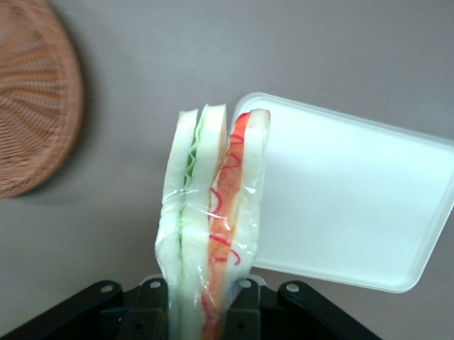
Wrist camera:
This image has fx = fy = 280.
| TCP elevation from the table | 25.9 centimetres. |
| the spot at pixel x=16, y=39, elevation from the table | 1.5 centimetres. |
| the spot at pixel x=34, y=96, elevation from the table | 1.6 centimetres. |
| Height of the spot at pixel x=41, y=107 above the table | 1.6 centimetres. |
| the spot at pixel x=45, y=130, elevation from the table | 1.8 centimetres. |
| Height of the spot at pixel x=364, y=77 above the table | 0.0 centimetres. |
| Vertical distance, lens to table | 40.5 centimetres. |
